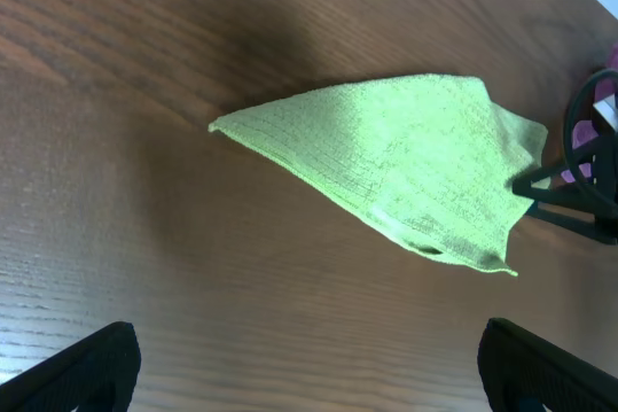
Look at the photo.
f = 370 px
The off-center distance of the green cloth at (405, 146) from the gripper centerline is 89 mm to the right.
The along-axis distance from the fingertips to the green cloth works out to 241 mm.
